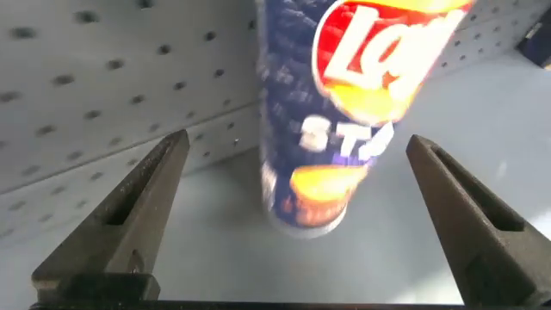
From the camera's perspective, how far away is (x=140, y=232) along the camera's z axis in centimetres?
8.3

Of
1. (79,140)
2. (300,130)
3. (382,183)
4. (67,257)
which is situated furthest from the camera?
(382,183)

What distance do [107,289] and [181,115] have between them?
0.439 feet

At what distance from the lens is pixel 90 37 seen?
123 mm

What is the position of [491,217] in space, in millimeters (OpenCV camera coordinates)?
(66, 18, 84)

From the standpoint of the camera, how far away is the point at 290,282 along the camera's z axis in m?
0.186

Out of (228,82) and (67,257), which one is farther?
(228,82)

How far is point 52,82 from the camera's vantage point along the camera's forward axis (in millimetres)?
131

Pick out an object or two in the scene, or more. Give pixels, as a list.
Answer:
- glossy cylindrical blue chip can (345, 102)

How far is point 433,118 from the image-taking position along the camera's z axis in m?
0.265

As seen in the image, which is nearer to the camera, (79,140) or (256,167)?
(79,140)

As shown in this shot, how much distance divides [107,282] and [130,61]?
11.3cm

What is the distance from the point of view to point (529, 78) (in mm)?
300

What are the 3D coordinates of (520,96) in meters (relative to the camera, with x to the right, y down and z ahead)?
(0.253, -0.063, 0.287)

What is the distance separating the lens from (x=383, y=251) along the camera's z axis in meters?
0.199

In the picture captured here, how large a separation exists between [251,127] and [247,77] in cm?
5.0

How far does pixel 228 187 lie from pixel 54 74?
5.18 inches

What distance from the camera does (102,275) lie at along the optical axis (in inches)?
2.53
